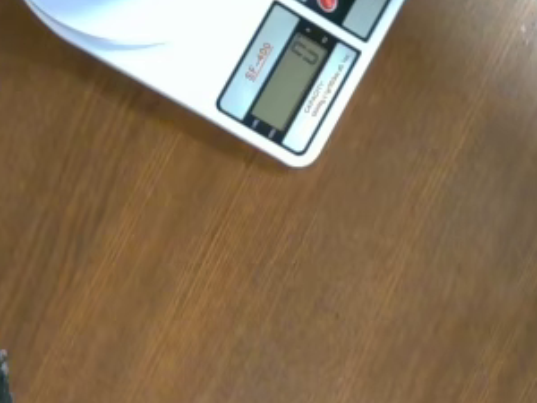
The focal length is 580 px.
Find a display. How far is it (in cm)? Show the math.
Location: (306, 56)
Opposite edges: (266, 123), (312, 42)
Size in the image = √((312 − 266)² + (123 − 42)²) = 93 px
Actual size ≈ 5.1 cm
Distance from the camera = focal length × actual size ÷ size in the image = 580 × 5.1 ÷ 93 = 31.8 cm
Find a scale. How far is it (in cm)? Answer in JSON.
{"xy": [249, 33], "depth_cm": 31.5}
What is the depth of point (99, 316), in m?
0.33
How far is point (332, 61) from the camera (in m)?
0.32
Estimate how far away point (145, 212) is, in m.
0.33
